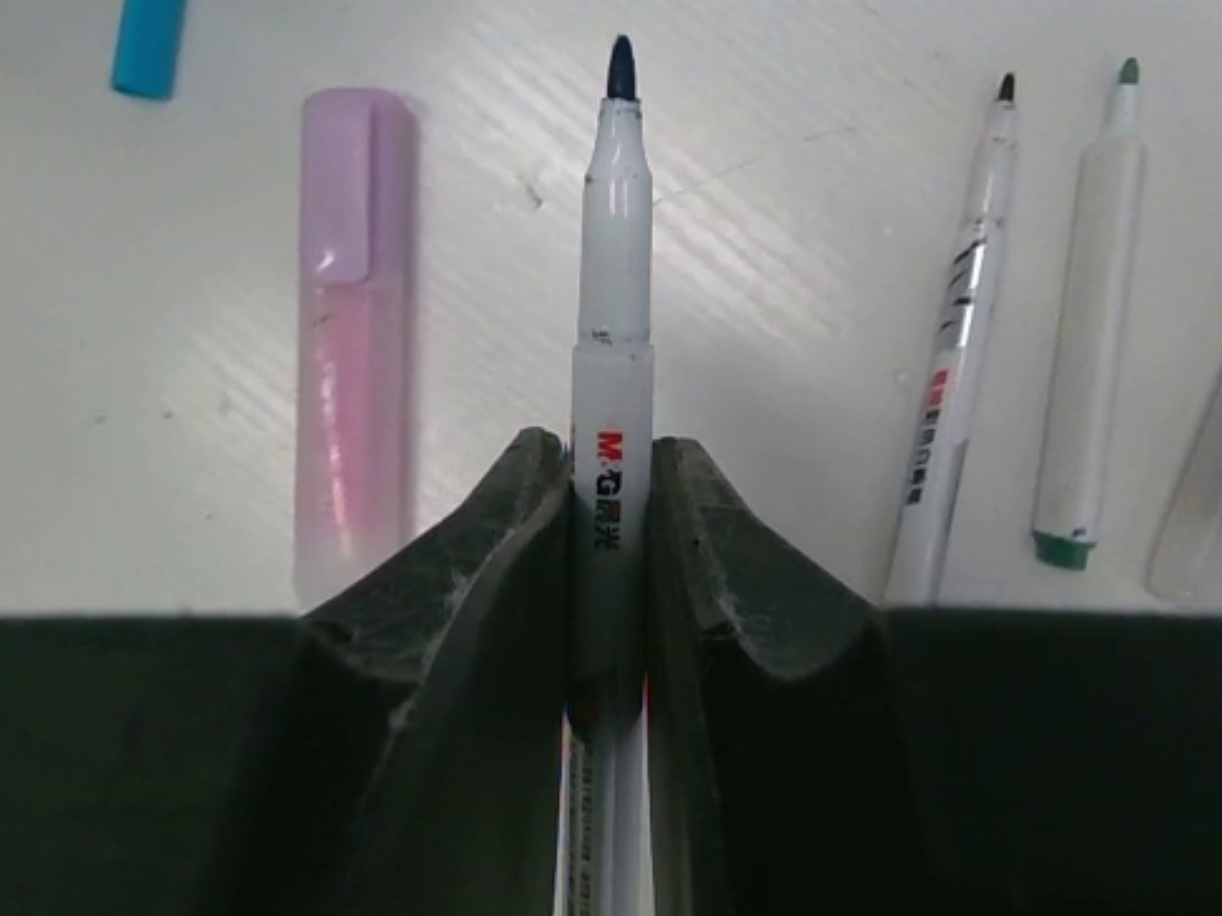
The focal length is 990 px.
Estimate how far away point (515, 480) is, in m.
0.12
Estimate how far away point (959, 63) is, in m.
0.22
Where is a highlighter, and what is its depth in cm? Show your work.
Position in the image: (360, 342)
Opposite edges: (298, 347), (414, 348)
Apparent span = sqrt((414 - 298)^2 + (348 - 347)^2) = 116 px
Real span: about 2.6 cm
Distance from the camera = focal length * real span / apparent span = 990 * 2.6 / 116 = 22.2 cm
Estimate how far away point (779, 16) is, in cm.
22.4
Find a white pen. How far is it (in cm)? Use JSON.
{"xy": [613, 239], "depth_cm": 13.4}
